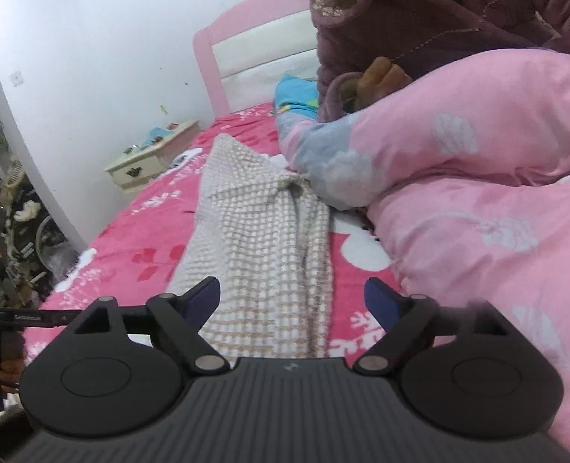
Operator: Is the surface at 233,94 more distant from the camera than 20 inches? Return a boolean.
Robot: true
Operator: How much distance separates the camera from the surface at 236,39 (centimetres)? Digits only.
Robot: 110.2
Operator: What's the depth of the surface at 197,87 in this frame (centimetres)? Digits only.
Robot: 138.3
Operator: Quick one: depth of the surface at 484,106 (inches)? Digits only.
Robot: 7.4
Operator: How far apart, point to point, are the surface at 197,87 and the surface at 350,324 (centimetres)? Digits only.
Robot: 154.1
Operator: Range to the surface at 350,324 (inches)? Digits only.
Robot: 11.5
